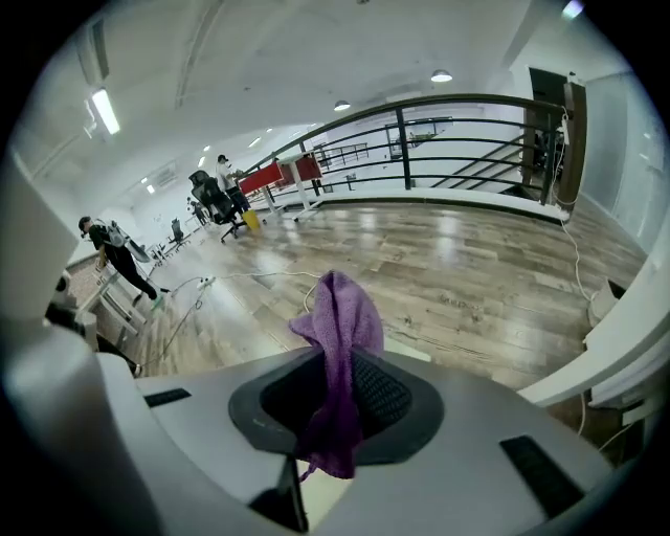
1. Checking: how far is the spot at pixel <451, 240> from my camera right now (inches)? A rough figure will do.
36 inches
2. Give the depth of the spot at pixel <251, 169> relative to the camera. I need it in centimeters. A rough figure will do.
283 centimeters
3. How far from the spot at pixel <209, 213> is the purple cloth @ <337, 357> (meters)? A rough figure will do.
2.98 meters
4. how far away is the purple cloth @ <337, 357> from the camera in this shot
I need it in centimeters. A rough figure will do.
10 centimeters
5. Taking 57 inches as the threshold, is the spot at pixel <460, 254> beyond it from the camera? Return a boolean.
false
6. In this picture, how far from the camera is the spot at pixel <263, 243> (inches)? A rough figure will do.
68 inches
